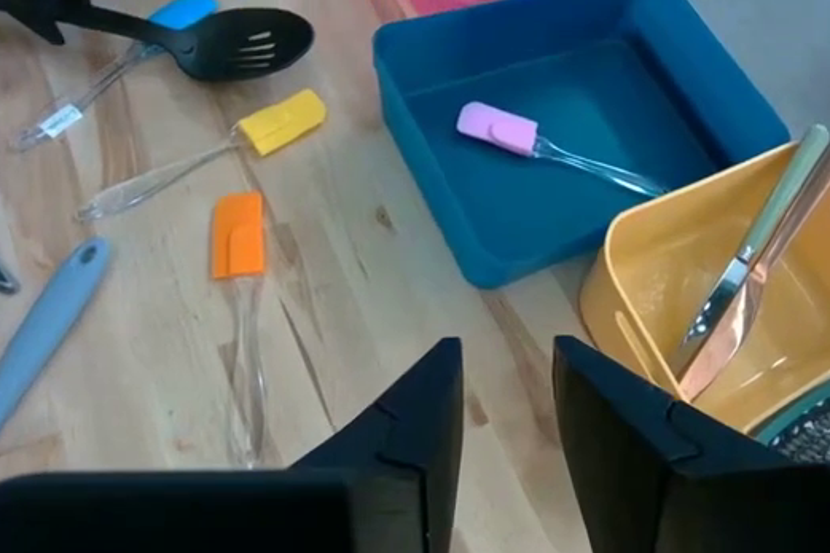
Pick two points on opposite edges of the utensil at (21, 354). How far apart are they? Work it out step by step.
Physical size ≈ 2.3 cm
Endpoints: (8, 345), (42, 368)
Apparent size = √((42 - 8)² + (368 - 345)²) = 41 px
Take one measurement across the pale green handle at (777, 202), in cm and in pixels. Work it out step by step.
Physical size ≈ 10.2 cm
Endpoints: (744, 259), (823, 126)
Apparent size = √((823 - 744)² + (259 - 126)²) = 155 px
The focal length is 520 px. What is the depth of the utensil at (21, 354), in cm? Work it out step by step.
Distance from the camera = focal length · physical size / apparent size = 520 · 2.3 / 41 = 29.2 cm
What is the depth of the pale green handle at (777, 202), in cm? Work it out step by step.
Distance from the camera = focal length · physical size / apparent size = 520 · 10.2 / 155 = 34.2 cm
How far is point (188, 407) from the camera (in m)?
0.295
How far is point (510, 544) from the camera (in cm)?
29.7
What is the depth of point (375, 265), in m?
0.347
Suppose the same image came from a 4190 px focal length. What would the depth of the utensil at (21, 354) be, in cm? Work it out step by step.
Distance from the camera = focal length · physical size / apparent size = 4190 · 2.3 / 41 = 235.0 cm
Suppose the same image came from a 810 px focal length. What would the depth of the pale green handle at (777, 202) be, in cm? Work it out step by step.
Distance from the camera = focal length · physical size / apparent size = 810 · 10.2 / 155 = 53.3 cm
